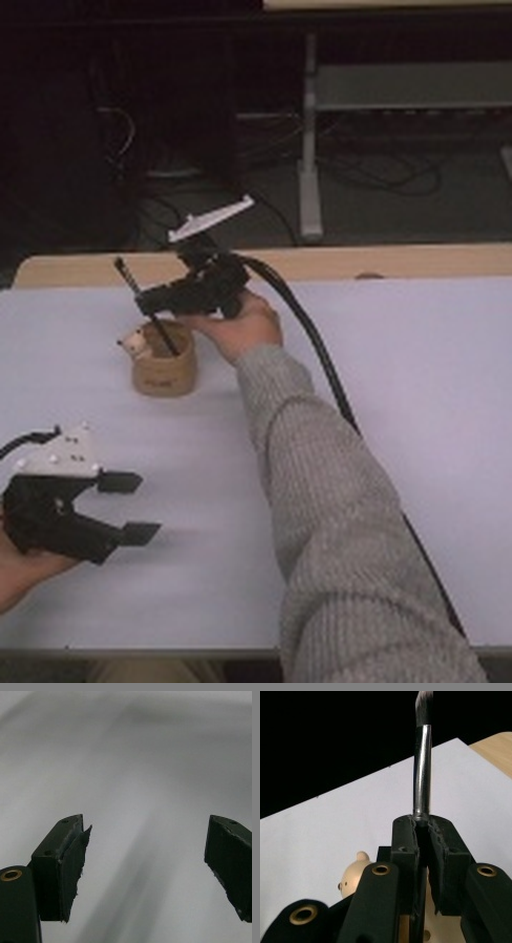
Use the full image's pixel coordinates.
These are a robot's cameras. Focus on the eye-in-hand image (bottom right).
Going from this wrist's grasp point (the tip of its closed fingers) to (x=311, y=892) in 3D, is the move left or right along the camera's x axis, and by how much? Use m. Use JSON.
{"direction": "left", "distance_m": 0.095}

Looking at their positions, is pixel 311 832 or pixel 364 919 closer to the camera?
pixel 364 919

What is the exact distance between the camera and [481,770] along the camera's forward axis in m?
0.306

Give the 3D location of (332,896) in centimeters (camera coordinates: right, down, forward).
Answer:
(-5.5, 8.2, 23.9)

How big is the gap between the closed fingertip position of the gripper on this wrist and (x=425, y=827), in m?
0.015

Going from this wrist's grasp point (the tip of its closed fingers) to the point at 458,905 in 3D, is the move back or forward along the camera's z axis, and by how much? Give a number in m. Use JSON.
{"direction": "back", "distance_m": 0.036}

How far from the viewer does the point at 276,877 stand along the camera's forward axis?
0.278 meters

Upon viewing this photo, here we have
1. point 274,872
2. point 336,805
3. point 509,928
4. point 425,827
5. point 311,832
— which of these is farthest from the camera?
point 336,805

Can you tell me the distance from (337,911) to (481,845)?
0.653 ft

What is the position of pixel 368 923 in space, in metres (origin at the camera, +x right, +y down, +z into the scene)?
(-0.004, 0.024, 0.051)

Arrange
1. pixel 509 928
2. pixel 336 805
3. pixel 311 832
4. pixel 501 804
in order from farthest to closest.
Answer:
pixel 336 805, pixel 311 832, pixel 501 804, pixel 509 928

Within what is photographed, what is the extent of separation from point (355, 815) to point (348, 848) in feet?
0.183

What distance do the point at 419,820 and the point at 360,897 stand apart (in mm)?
49

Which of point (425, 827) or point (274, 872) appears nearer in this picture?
point (425, 827)

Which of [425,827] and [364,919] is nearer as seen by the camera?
[364,919]

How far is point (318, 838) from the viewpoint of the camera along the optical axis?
0.304 meters

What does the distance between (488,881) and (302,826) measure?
0.305m

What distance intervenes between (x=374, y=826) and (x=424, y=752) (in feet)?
0.652

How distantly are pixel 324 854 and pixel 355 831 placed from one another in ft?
0.152

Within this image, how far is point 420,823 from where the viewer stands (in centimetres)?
9.8

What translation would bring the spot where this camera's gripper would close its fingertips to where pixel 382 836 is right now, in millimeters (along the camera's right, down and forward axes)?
(-19, 17, 163)

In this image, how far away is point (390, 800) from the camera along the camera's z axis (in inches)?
12.43

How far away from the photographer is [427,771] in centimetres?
9.9

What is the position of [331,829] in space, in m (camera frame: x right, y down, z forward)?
(-0.072, 0.016, 0.309)

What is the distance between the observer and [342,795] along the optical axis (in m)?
0.353

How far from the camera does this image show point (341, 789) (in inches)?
14.37

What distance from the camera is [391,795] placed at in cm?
32.2
